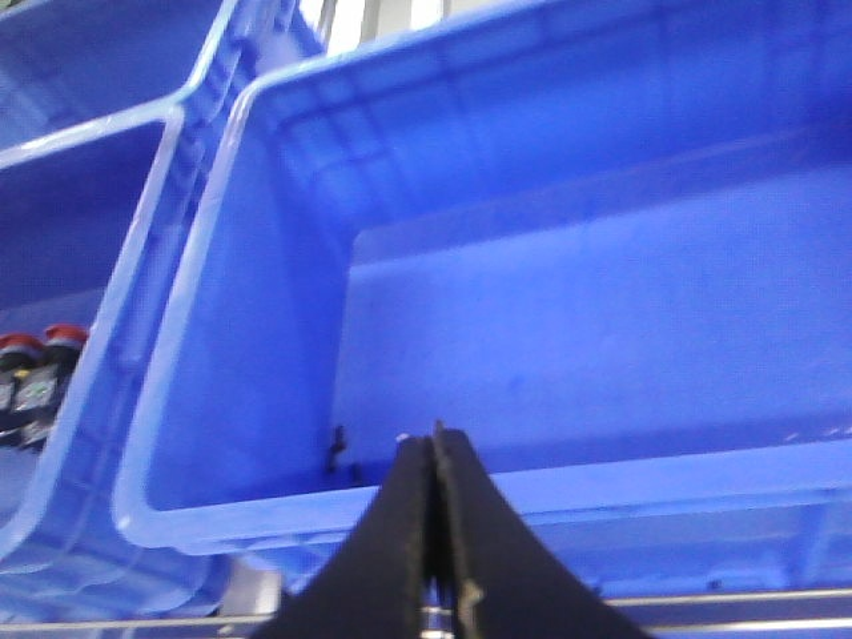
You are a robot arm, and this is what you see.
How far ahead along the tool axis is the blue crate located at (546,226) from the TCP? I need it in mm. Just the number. 399
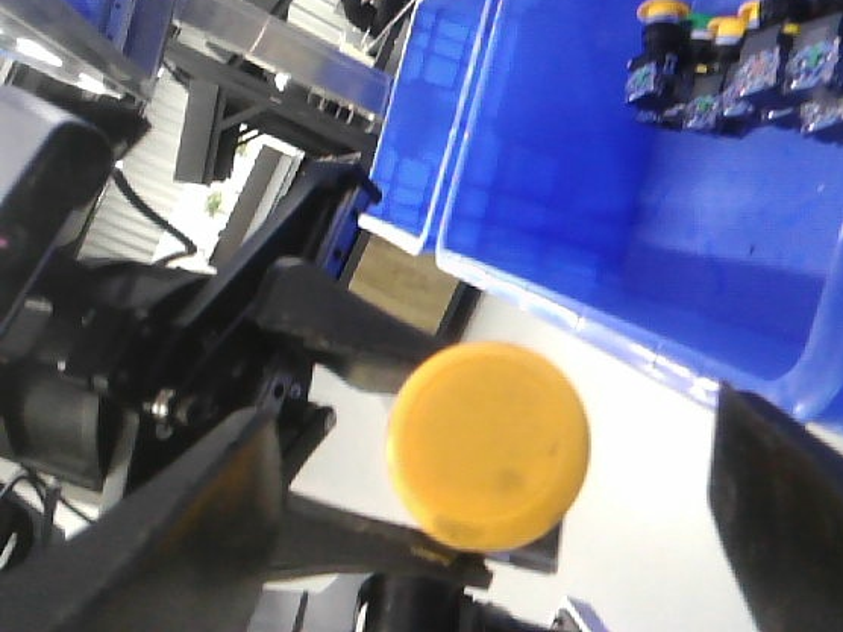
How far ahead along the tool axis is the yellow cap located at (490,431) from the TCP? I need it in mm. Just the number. 21
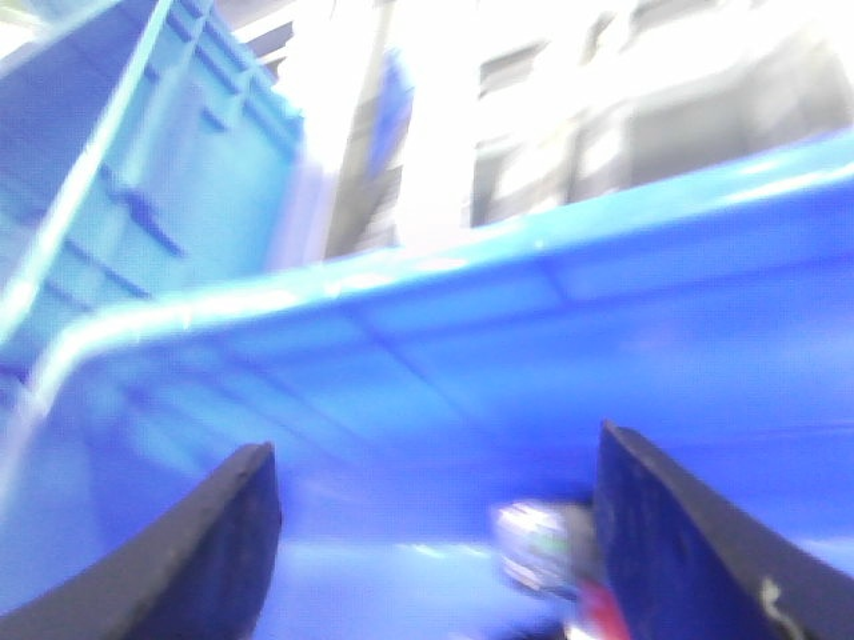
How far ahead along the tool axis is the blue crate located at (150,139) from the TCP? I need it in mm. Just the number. 310
